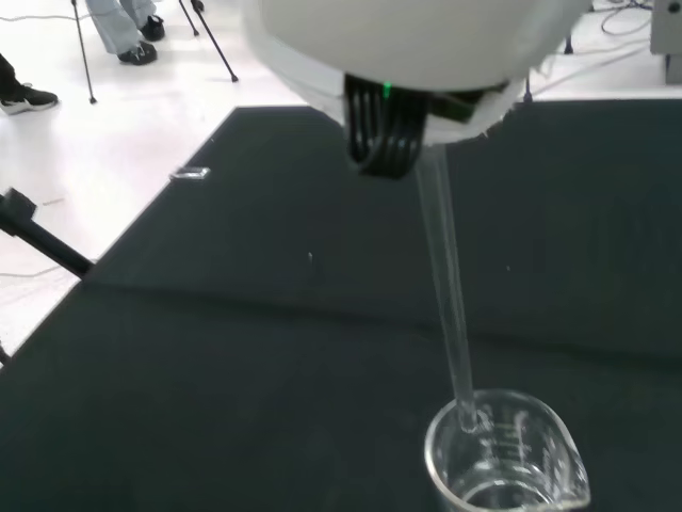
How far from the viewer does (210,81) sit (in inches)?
113.34

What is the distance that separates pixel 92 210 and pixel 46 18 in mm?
2382

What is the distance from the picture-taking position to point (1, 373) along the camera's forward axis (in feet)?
1.820

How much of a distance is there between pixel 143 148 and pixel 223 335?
2.148 m

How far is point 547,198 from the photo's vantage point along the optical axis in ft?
1.917

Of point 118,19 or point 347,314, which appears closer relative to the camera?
point 347,314

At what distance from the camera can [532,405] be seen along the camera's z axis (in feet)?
1.053

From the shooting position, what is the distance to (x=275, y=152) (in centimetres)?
74.4

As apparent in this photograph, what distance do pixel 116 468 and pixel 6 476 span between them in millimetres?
85

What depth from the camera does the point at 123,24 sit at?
314.8 centimetres

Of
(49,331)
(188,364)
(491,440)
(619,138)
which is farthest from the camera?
(619,138)

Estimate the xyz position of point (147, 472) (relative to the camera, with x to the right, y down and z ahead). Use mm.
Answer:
(-135, 147, 450)

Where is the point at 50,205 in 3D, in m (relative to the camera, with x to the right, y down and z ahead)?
(-1.046, -0.185, 2.342)

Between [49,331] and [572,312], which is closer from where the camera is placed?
[572,312]

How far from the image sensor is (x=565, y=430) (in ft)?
0.994

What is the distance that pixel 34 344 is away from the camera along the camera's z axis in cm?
57.6

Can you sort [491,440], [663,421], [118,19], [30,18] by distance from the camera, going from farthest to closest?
[30,18], [118,19], [663,421], [491,440]

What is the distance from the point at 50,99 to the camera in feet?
10.045

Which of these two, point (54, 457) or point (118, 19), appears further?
point (118, 19)

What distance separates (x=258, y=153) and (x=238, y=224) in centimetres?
13.3

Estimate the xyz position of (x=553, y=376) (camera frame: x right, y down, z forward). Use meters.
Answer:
(0.141, 0.080, 0.442)

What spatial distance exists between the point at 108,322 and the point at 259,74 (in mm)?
2413

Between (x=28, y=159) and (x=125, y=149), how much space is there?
443mm
